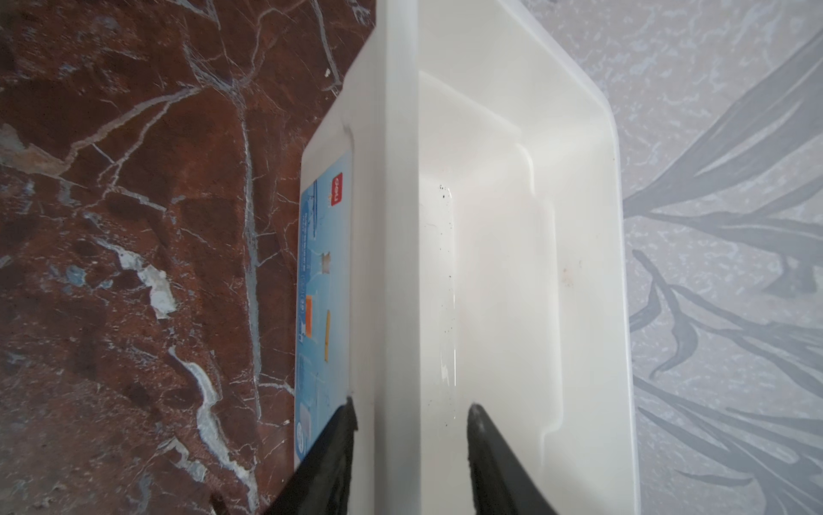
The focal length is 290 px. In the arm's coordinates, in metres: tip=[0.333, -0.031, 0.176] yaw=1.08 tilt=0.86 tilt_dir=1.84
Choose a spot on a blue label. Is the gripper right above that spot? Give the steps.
Blue label: at (321, 276)
Spot straight below the gripper: (407, 423)
Error right in the picture ~ 0.014 m (measured parallel to the ground, though from here the point appears left of the landing spot)
Error up in the picture ~ 0.046 m
Picture right, in the arm's axes = (cos(yaw), sin(yaw)) = (cos(1.08), sin(1.08)) = (0.471, 0.882)
Picture up, in the arm's axes = (-sin(yaw), cos(yaw)) = (-0.882, 0.471)
Move = error right * picture right + error up * picture up = 0.014 * (0.471, 0.882) + 0.046 * (-0.882, 0.471) = (-0.034, 0.034) m
Target = tip + move = (0.333, -0.031) + (-0.034, 0.034) = (0.299, 0.003) m
Distance to move = sqrt((-0.034)**2 + 0.034**2) = 0.048 m
Lined up (within 0.02 m)? 0.048 >= 0.02, so no
